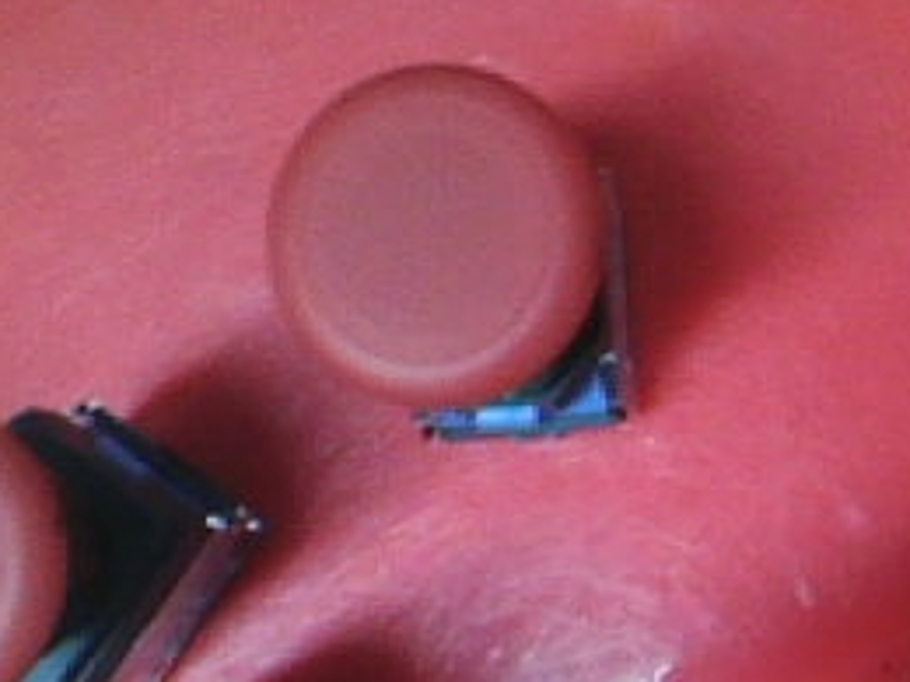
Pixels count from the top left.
**The red button at x=439, y=208: how wide? I need it in inches.**
1.5 in

**Estimate the camera's range to the red button at x=439, y=208. I need it in inches.**
7.6 in

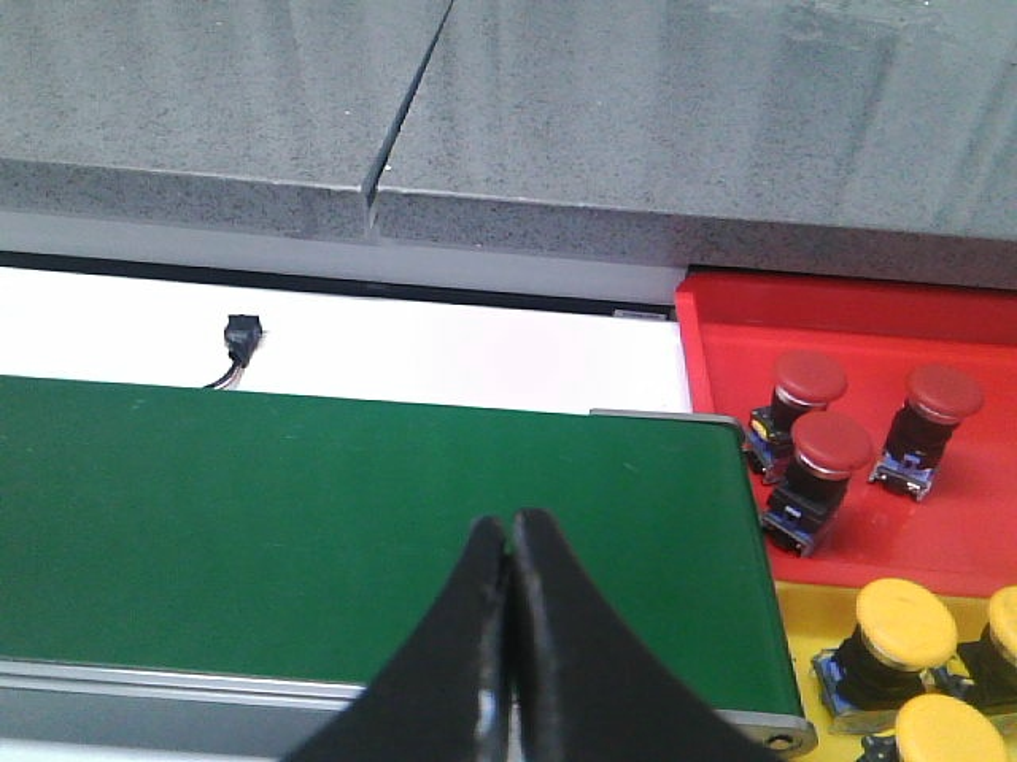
**The red mushroom-head button at x=944, y=392: how wide? I need it in inches.**
1.5 in

**Estimate the camera's range to the red tray. I need it in inches.**
17.0 in

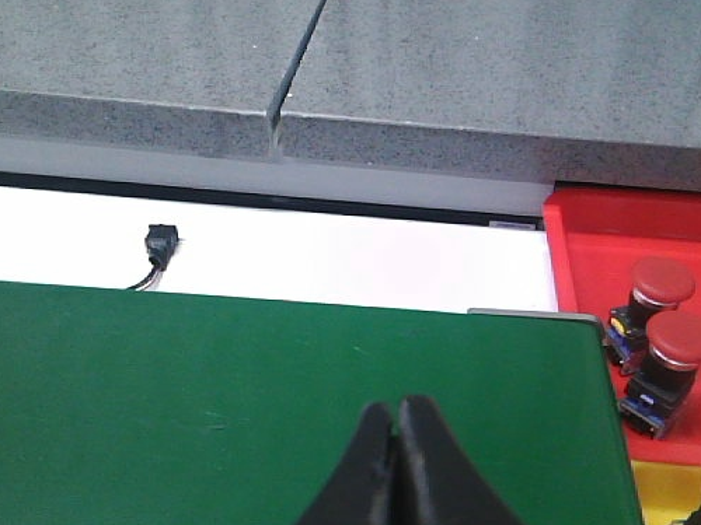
**Estimate the camera's range to the red mushroom-head button at x=662, y=279. I need it in inches.**
16.5 in

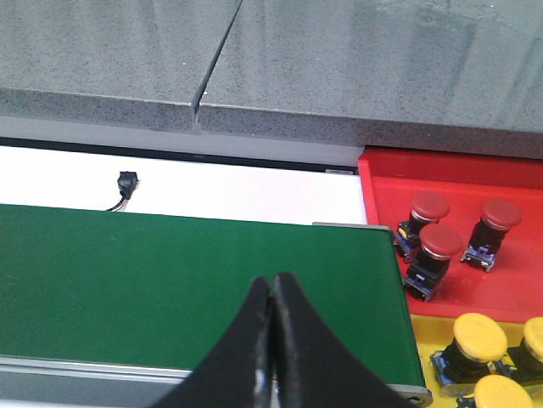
**Estimate the camera's range to the red mushroom-head button at x=501, y=214. I need it in inches.**
16.4 in

